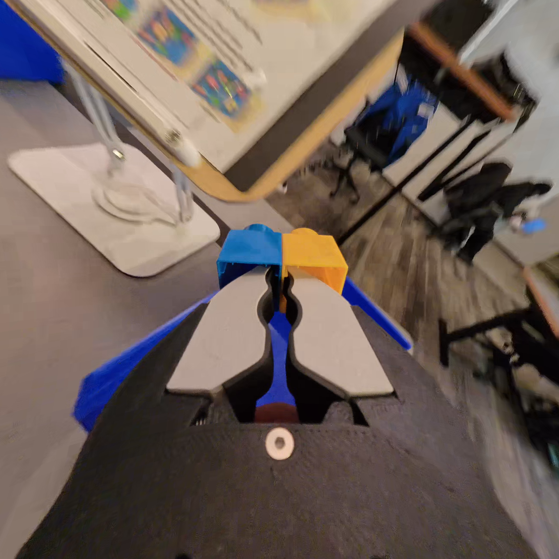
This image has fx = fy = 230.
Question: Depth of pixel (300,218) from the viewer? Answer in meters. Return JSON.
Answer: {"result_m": 2.01}

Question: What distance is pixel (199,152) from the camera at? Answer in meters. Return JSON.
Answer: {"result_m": 0.20}

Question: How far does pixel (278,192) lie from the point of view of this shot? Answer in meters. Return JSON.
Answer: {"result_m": 2.05}

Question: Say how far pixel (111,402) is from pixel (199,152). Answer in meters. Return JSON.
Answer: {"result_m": 0.20}

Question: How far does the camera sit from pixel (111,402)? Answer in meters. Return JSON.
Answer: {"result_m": 0.06}

